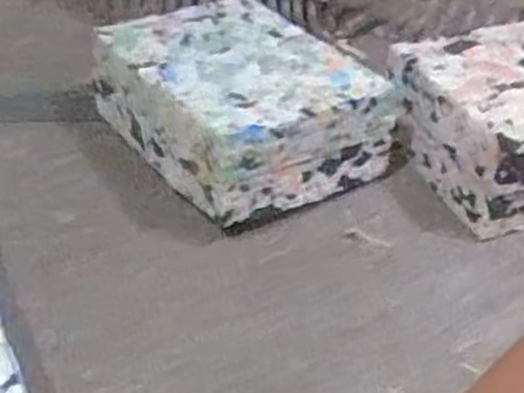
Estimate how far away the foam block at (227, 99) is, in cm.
64.2
